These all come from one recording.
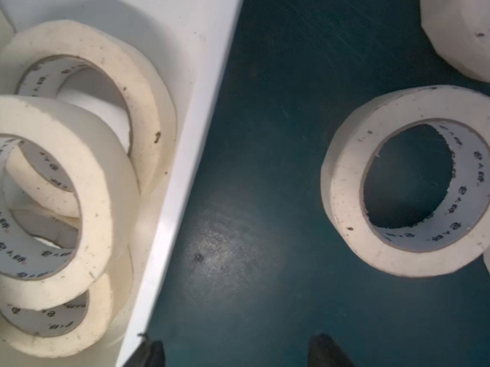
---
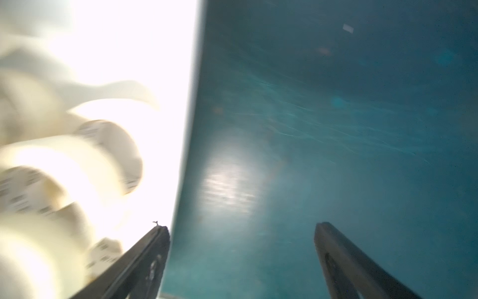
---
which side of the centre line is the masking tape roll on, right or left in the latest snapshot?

left

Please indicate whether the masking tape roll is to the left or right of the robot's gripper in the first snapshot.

left

